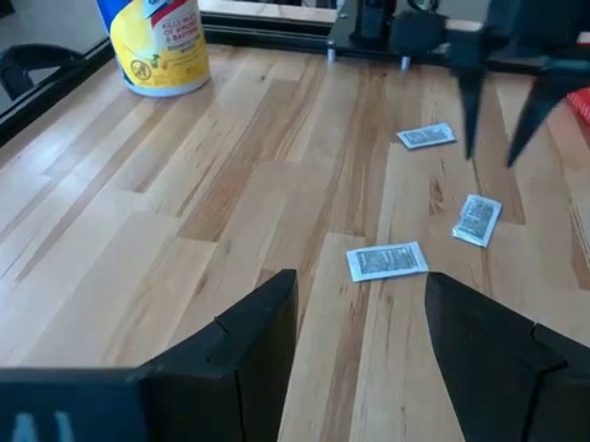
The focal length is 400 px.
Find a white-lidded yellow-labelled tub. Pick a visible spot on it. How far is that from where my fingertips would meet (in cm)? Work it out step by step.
Where the fingertips would meet: at (370, 294), depth ≈ 11.0 cm
White-lidded yellow-labelled tub: at (154, 26), depth ≈ 43.3 cm
Forward = object depth − fingertip depth = 43.3 − 11.0 = 32.3 cm
Right of the fingertips ≈ -20.7 cm
Down from the fingertips ≈ -23.7 cm
Straight-line distance = √(forward² + right² + down²) = √(32.3² + (-20.7)² + (-23.7)²) = 45.1 cm
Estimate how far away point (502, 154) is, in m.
0.430
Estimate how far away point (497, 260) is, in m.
0.328
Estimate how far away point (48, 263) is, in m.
0.315
